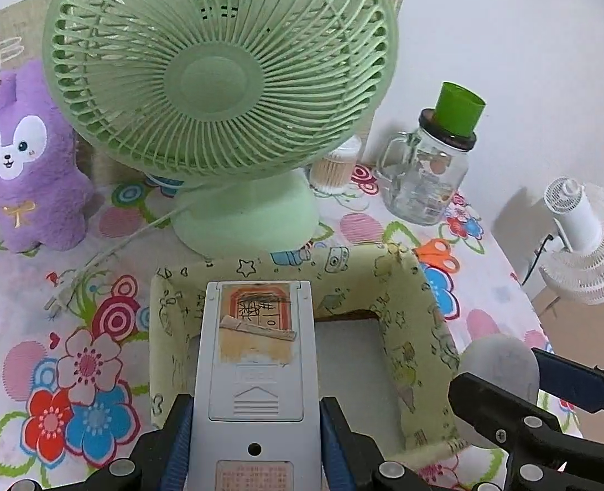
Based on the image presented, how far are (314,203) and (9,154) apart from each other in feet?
1.160

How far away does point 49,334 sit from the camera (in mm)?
259

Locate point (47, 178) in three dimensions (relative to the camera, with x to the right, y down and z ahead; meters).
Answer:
(-0.255, -0.085, 0.275)

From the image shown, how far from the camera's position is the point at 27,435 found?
19.0cm

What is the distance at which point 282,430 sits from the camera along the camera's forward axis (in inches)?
3.82

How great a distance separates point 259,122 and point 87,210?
0.307 m

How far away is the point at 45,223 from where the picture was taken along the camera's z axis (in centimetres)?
29.2

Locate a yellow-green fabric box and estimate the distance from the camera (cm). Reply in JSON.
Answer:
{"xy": [416, 316], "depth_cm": 24.7}

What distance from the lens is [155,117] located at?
7.03 inches

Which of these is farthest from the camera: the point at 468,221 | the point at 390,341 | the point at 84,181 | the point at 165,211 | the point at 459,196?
the point at 459,196

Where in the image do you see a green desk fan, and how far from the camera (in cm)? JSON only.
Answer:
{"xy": [219, 68], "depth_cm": 15.7}

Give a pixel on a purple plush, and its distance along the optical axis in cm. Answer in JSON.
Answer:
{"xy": [29, 161], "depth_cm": 25.5}

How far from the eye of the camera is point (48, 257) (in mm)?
322

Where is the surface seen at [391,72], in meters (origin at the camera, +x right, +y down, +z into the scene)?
(0.062, -0.116, 0.200)

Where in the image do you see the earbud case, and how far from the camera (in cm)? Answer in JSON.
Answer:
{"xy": [499, 366], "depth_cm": 12.6}

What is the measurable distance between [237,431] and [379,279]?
7.97 inches

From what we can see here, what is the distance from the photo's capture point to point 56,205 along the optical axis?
29.3cm

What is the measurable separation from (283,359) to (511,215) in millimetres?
867

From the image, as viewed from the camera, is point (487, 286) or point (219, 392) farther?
point (487, 286)

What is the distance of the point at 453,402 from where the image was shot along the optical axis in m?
0.122

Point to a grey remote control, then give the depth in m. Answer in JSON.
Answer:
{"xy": [254, 427], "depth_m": 0.097}
